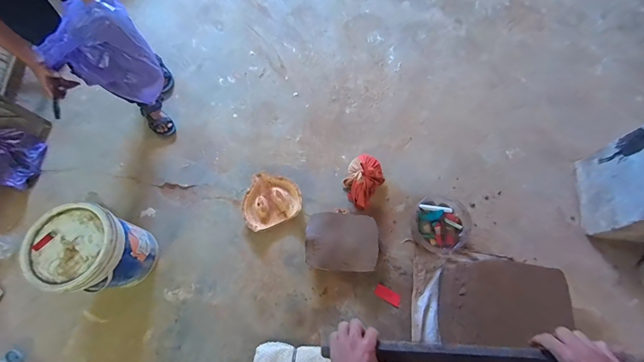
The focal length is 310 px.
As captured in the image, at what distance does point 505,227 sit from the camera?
1343 millimetres

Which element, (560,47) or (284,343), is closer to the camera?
(284,343)

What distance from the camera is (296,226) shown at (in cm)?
140.5

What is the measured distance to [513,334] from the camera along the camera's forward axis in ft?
2.962

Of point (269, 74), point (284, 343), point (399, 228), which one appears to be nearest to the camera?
point (284, 343)

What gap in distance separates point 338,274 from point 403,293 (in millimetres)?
283

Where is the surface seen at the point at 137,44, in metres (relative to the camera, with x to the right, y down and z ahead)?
(-0.569, -0.421, 0.952)

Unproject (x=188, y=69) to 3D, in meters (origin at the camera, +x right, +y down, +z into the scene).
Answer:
(-0.725, -0.606, 1.673)

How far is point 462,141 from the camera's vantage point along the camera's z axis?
1487 mm

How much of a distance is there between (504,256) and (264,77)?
4.754 ft

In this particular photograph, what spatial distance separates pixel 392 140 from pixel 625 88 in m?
1.166

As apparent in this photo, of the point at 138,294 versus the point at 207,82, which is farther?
the point at 207,82

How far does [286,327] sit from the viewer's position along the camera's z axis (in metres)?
1.260

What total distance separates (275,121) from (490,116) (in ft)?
3.479

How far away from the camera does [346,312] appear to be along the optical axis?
4.228 ft

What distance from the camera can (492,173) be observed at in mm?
1433

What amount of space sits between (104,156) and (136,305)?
0.730 meters

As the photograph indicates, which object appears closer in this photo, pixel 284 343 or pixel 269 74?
pixel 284 343

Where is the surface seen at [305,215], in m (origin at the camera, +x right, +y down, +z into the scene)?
(-0.074, 0.156, 1.407)

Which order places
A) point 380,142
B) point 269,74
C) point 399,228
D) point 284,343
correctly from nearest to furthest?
point 284,343 < point 399,228 < point 380,142 < point 269,74

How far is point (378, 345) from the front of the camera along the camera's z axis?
0.570 m

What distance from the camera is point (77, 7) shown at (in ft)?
3.016

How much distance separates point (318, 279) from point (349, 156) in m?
0.596
